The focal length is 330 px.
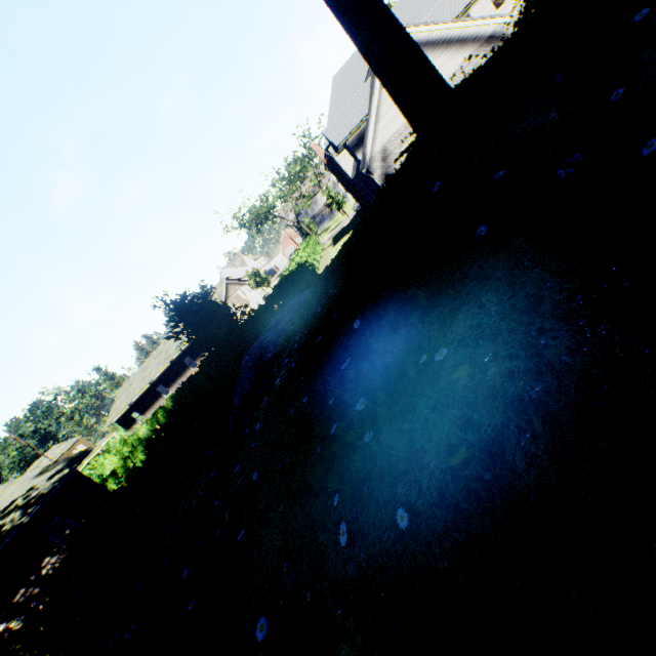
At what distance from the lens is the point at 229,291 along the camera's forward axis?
37344 millimetres

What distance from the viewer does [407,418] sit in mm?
1449

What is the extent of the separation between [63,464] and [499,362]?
21521 mm

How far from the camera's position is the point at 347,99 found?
95.9 ft

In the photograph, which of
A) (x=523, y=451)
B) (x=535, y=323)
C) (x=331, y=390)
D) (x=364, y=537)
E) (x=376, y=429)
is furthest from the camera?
(x=331, y=390)

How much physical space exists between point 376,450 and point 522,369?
74 centimetres

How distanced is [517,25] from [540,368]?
8.92 m

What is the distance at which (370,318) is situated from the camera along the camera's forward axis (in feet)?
6.93

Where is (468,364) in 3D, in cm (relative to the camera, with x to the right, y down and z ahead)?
(55, 14, 129)

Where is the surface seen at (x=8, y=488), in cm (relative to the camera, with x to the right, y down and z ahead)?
(-1629, 818, 1673)

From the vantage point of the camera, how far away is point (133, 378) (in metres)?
41.0

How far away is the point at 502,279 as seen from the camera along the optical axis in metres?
1.40

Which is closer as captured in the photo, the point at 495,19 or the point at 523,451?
the point at 523,451

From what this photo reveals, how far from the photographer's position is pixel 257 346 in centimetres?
998

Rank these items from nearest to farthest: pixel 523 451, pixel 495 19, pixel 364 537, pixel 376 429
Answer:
pixel 523 451, pixel 364 537, pixel 376 429, pixel 495 19

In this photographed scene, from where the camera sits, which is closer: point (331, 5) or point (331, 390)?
point (331, 390)

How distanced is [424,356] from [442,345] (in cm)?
14

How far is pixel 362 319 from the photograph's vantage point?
2346 millimetres

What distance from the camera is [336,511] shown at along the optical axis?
1559mm

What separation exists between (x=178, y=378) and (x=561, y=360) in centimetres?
4014

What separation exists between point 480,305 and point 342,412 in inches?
38.4

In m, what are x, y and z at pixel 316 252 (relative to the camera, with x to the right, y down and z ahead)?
(-1.43, -9.12, 39.72)

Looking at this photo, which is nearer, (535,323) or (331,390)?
(535,323)
